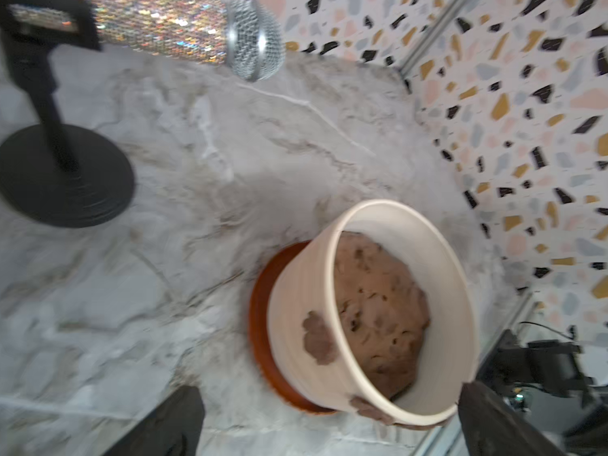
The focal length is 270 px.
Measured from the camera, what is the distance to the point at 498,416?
6.9 cm

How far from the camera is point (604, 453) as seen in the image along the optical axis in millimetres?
204

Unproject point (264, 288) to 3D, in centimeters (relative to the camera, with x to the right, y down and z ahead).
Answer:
(-4.8, 7.4, 35.3)

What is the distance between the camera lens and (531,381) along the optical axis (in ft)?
1.490

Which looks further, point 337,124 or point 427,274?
point 337,124

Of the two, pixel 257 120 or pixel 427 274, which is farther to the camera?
pixel 257 120

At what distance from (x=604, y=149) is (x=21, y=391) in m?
0.979

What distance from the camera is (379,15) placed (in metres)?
0.650

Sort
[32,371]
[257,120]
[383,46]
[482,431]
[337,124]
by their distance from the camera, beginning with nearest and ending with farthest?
[482,431], [32,371], [257,120], [337,124], [383,46]

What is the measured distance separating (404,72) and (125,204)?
2.743ft

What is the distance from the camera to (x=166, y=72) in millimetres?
442

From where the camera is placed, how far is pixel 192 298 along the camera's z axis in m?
0.332

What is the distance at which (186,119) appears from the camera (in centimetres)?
42.5

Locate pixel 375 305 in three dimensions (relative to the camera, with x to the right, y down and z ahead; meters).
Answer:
(0.083, 0.084, 0.303)

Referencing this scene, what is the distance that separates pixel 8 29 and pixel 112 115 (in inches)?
8.59

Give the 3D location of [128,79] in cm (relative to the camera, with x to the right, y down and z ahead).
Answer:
(-23.5, -18.8, 41.0)

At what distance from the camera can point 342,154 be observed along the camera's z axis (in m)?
0.559

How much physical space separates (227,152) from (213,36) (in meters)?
0.246

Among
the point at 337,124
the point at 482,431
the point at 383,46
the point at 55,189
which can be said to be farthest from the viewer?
the point at 383,46

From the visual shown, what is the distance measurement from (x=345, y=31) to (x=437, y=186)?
41.0cm

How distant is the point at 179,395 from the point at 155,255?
282 millimetres

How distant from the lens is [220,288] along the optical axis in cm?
35.0
